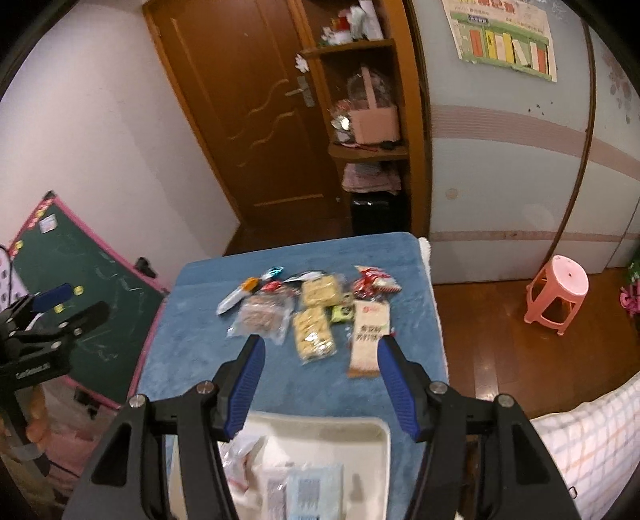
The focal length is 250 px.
<question>Could you estimate how far the surface at x=358, y=425 is from the camera?</question>
<answer>26.8cm.</answer>
<question>What's farther from the viewpoint: the surface at x=404, y=157 or the surface at x=346, y=165?</question>
<answer>It would be the surface at x=346, y=165.</answer>
<question>So how far is the surface at x=346, y=165 from the surface at x=404, y=157?</question>
<answer>Approximately 54.6cm.</answer>
<question>Which lies at a shorter distance from the camera: the surface at x=269, y=108 or the surface at x=335, y=317?</question>
<answer>The surface at x=335, y=317, by the look of it.</answer>
<question>Camera-to-surface at x=384, y=216 range?</question>
<answer>113.7cm or so.</answer>
<question>Estimate the camera's range to the surface at x=305, y=392.</question>
<answer>It's about 36.9cm away.</answer>
